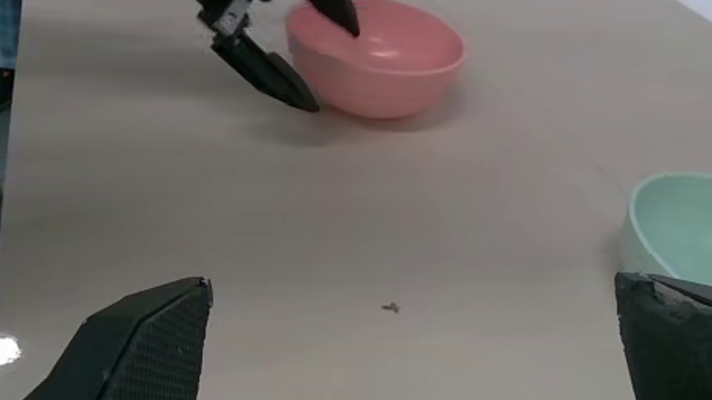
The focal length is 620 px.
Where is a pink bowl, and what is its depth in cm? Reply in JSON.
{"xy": [391, 49], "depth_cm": 49.2}
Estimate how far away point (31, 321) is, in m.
0.273
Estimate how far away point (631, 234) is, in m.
0.312
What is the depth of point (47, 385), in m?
0.066
